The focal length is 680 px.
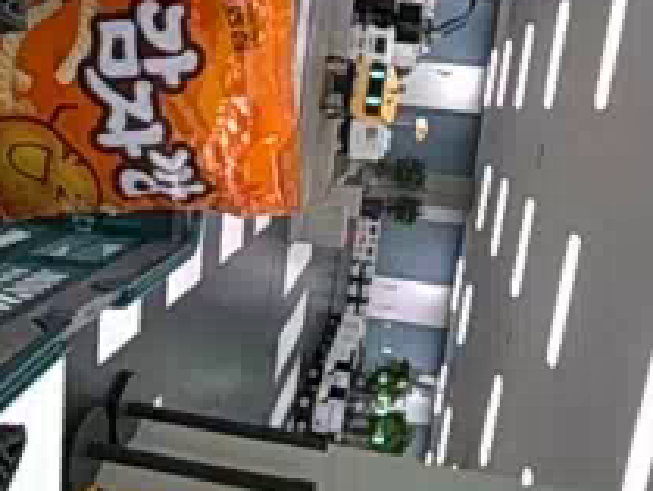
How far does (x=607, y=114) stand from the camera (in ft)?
19.284

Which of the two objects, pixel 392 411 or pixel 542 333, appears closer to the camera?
pixel 542 333

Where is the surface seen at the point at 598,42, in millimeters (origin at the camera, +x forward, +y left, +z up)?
(6389, -2504, 1886)

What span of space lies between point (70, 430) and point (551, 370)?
5033mm

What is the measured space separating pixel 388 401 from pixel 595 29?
6.129 metres

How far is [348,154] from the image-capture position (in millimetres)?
9141

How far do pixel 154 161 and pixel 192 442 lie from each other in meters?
2.887

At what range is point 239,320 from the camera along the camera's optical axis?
16.230 feet

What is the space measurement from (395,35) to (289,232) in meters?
4.044

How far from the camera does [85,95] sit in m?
0.366

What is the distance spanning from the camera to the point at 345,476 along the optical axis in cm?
292.5

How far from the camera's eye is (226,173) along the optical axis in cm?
40.1

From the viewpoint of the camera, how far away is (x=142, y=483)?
2599mm

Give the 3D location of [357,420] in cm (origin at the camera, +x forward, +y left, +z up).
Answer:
(1044.2, -45.7, -266.3)

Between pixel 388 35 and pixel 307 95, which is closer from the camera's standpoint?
pixel 307 95

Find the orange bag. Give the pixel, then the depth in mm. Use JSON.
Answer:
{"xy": [117, 92], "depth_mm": 367}

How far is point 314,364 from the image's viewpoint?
10.265m

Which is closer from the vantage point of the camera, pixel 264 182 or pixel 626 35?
pixel 264 182
